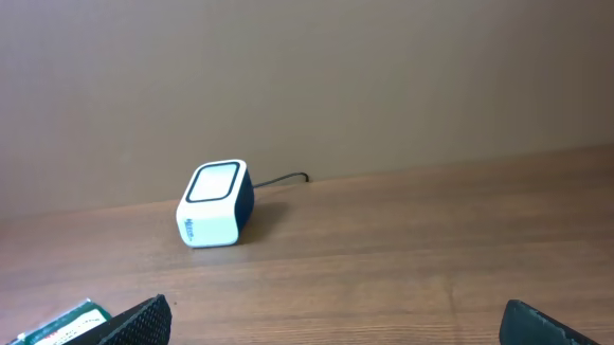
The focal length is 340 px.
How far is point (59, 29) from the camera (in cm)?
55.9
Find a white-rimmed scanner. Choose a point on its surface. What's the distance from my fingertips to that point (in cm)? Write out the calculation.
Where the fingertips would meet: at (334, 315), depth ≈ 9.5 cm
White-rimmed scanner: at (217, 201), depth ≈ 48.1 cm
Forward = object depth - fingertip depth = 48.1 - 9.5 = 38.6 cm
Right of the fingertips ≈ -16.5 cm
Down from the fingertips ≈ -1.7 cm
Straight-line distance = sqrt(forward^2 + right^2 + down^2) = sqrt(38.6^2 + (-16.5)^2 + (-1.7)^2) = 42.0 cm
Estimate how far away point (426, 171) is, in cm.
59.9
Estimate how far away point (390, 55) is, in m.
0.542
